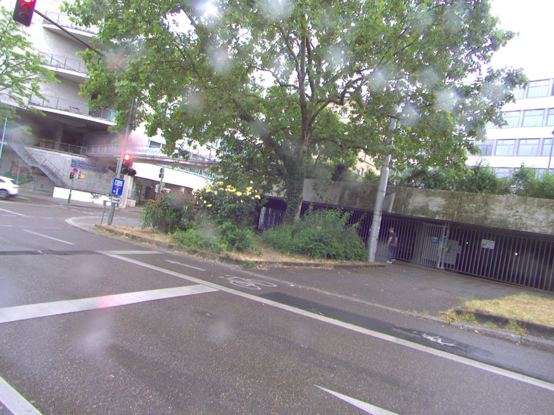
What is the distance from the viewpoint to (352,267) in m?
13.0

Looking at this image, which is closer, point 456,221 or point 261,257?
point 261,257

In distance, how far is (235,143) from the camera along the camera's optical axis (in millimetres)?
19904

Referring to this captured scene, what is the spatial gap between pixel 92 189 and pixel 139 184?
11.4 meters

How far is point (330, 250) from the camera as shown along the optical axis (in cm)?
1269

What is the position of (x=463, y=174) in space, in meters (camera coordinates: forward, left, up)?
(11.88, -6.64, 1.12)

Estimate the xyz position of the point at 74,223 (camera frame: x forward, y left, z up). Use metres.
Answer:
(14.89, 8.55, -0.68)

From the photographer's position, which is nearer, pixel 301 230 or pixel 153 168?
pixel 301 230

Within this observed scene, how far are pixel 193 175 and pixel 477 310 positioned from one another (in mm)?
41842

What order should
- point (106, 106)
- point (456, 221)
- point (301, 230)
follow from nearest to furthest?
point (301, 230)
point (106, 106)
point (456, 221)

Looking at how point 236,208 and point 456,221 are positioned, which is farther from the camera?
point 456,221

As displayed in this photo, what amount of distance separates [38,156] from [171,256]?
37269 millimetres

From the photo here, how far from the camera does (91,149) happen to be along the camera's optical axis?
3833cm

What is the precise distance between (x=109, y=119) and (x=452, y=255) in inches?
1434

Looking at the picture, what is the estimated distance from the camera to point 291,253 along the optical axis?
1272 centimetres

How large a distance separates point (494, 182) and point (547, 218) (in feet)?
9.42

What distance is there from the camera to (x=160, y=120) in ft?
62.9

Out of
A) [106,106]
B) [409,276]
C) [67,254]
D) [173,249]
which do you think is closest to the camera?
[67,254]

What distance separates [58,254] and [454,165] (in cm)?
1220

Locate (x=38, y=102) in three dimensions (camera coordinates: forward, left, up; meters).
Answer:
(38.08, 25.44, 10.78)

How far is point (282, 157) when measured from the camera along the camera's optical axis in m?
16.3

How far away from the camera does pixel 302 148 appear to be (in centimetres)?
1635

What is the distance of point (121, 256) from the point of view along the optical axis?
8.84 metres
